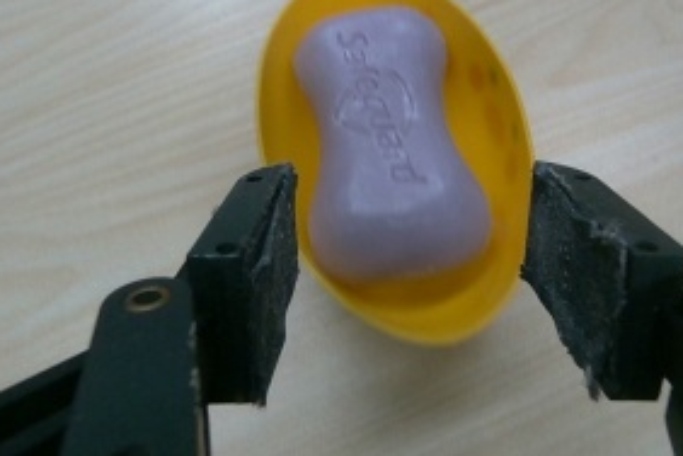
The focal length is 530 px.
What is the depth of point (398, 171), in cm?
12.7
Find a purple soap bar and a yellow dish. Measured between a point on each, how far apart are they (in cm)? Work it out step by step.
Purple soap bar: pixel (400, 219), depth ~ 12.2 cm
Yellow dish: pixel (432, 309), depth ~ 13.5 cm
Difference in the image plane ~ 2.6 cm
Depth difference = 13.5 - 12.2 = 1.3 cm
Straight-line distance = sqrt(difference in the image plane**2 + depth difference**2) = sqrt(2.6**2 + 1.3**2) = 2.9 cm
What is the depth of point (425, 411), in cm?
16.4
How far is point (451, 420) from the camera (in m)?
0.163
